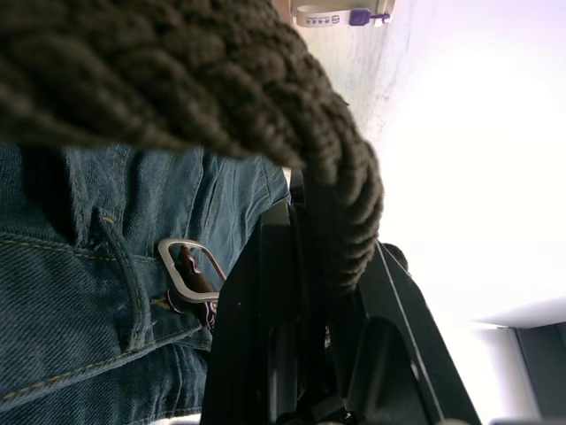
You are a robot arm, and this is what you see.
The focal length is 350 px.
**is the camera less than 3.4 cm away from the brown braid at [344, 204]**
no

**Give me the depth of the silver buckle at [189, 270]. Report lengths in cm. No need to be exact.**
20 cm

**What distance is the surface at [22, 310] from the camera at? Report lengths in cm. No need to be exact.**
10 cm

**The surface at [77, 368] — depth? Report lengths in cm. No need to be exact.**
11 cm

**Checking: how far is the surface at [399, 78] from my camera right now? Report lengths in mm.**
773 mm

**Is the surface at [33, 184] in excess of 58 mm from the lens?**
yes

